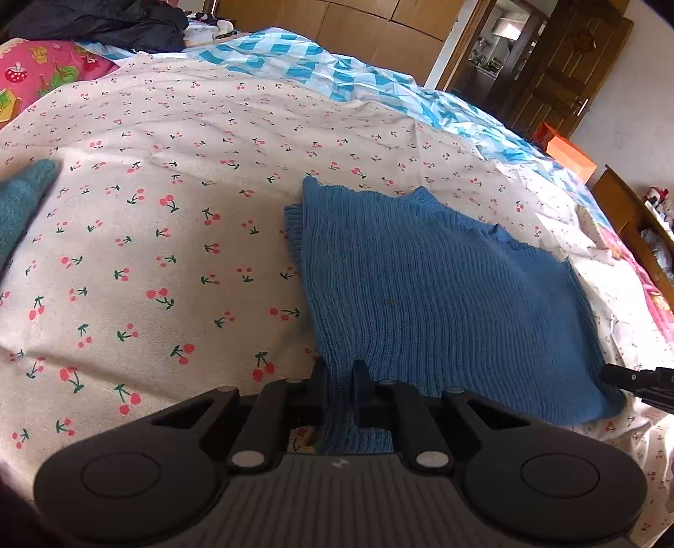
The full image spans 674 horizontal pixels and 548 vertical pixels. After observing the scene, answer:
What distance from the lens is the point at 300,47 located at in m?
0.75

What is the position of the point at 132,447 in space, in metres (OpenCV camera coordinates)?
(-0.048, 0.036, 0.054)

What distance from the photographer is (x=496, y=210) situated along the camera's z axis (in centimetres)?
38.5

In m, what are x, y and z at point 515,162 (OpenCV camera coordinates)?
(0.396, -0.291, 0.579)

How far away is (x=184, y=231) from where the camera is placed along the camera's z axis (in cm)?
20.4

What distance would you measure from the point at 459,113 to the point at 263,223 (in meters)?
0.79

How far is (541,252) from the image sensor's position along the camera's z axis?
1.049 feet

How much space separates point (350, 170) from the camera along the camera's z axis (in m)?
0.34

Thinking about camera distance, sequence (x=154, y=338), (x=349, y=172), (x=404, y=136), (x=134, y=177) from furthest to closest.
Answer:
(x=404, y=136), (x=349, y=172), (x=134, y=177), (x=154, y=338)

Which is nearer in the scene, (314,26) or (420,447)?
(420,447)

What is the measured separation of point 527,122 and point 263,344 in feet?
10.11

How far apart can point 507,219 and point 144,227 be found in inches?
16.78

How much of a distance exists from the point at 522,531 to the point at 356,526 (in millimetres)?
29

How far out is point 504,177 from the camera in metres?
0.41

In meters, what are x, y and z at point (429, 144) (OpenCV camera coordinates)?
(0.136, -0.222, 0.419)

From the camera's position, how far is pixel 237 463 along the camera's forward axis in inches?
2.25

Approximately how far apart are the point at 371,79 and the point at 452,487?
2.752 ft

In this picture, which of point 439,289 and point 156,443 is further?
point 439,289

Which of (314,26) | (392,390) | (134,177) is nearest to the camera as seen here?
(392,390)

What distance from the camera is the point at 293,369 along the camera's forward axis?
0.17m

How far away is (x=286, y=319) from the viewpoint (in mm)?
189

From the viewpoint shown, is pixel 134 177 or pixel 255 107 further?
pixel 255 107

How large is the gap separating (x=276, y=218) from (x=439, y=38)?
7.365 ft
